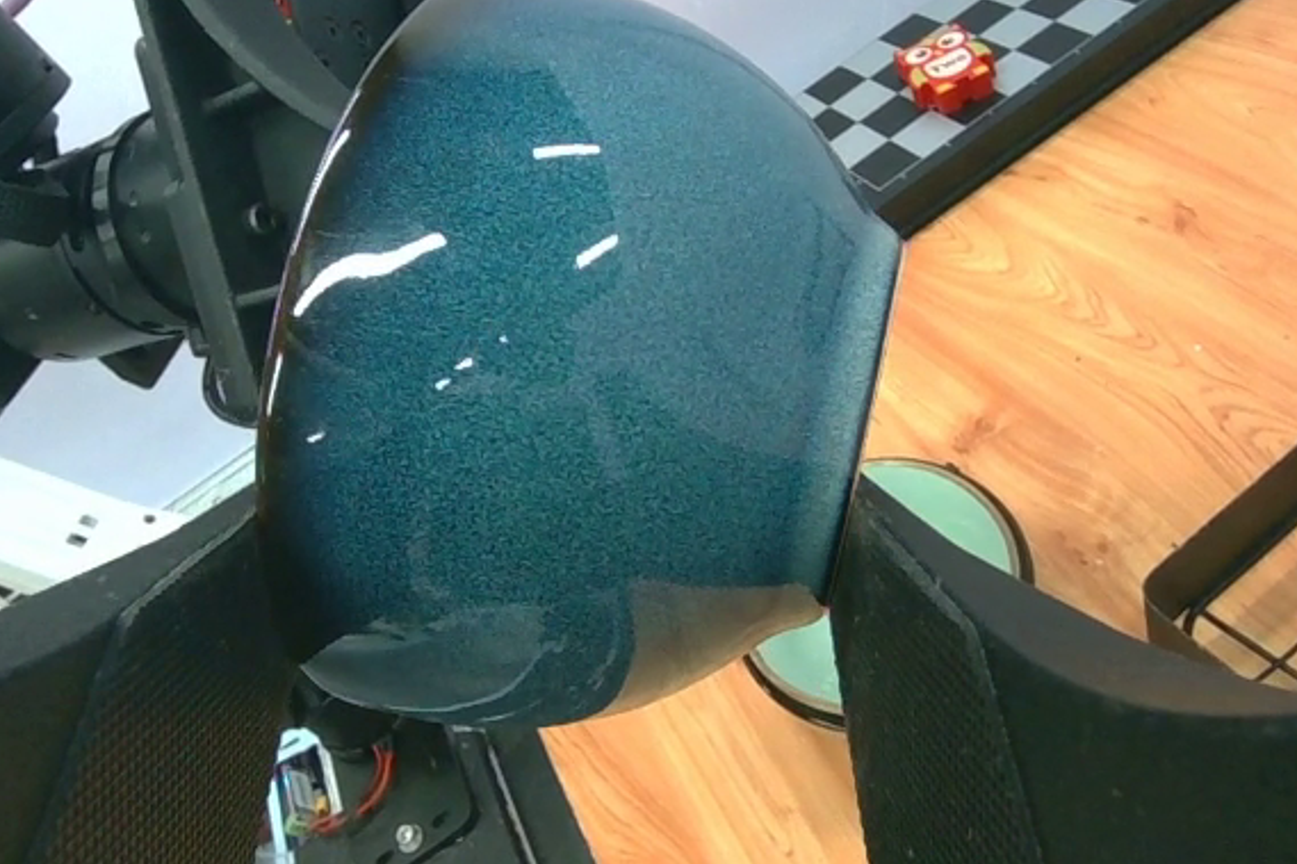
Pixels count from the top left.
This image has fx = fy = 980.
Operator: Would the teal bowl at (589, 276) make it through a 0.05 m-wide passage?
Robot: no
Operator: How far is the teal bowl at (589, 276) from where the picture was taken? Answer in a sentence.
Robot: The teal bowl at (589, 276) appears at a camera distance of 0.112 m.
